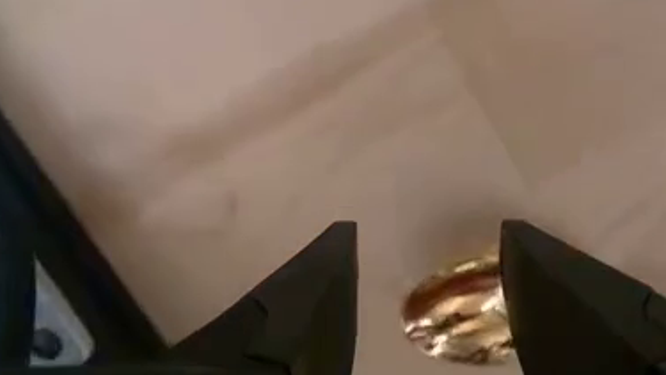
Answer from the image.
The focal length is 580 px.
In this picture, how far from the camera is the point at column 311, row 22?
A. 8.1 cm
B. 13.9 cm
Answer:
B
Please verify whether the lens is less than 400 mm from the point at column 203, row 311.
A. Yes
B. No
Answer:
A
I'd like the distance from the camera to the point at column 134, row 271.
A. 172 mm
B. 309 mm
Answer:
A
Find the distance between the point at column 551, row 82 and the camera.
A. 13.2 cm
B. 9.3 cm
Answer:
A
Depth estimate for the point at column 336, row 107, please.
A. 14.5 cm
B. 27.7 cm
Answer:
A
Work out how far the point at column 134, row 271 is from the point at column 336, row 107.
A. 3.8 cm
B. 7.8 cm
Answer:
B
